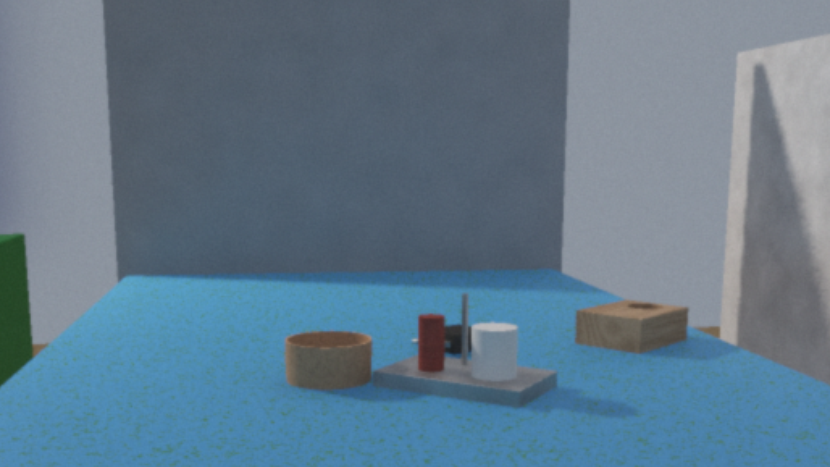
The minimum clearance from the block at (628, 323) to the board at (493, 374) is 136 mm.
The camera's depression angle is 5 deg.
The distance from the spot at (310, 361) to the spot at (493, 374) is 125 mm.
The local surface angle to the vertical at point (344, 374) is 2 deg.
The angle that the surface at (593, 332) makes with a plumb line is 0 deg.
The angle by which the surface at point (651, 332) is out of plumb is 0 deg.
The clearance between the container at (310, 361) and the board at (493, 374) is 7 mm.
